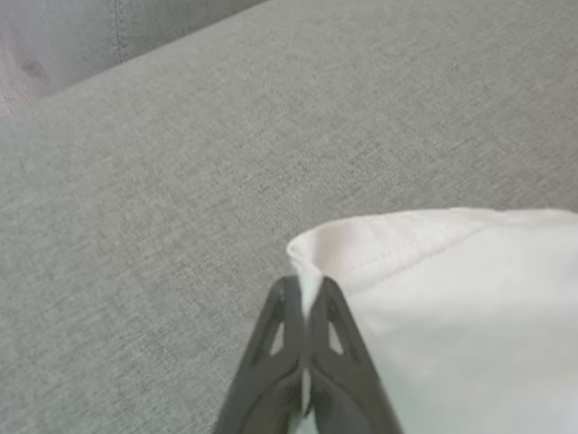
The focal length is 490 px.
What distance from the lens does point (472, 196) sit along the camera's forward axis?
0.187m

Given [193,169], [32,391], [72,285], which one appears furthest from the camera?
[193,169]

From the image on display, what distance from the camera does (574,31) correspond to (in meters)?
0.244

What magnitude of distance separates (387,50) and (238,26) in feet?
0.278

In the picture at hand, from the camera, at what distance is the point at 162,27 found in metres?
0.389

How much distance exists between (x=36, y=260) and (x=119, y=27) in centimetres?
26.2

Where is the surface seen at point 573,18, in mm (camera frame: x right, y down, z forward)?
(146, -102, 250)

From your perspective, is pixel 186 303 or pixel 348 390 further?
pixel 186 303

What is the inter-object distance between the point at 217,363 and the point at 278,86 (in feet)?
0.449

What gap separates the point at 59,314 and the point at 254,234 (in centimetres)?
7.4

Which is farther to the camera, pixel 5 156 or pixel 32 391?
pixel 5 156

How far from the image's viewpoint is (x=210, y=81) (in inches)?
9.63

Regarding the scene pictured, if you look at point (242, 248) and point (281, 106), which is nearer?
point (242, 248)

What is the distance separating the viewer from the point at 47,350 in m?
0.163

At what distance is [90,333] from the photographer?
0.165 meters

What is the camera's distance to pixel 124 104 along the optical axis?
240mm

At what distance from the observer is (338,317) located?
9.1 cm

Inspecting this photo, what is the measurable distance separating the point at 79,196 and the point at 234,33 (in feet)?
0.412

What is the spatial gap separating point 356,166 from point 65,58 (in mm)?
343

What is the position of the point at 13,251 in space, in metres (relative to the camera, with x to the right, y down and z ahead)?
(-0.107, 0.014, 0.189)

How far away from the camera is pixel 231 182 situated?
0.200 meters

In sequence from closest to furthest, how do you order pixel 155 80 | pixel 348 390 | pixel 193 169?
pixel 348 390 < pixel 193 169 < pixel 155 80

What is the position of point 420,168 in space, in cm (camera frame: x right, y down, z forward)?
(5.3, -1.9, 19.7)
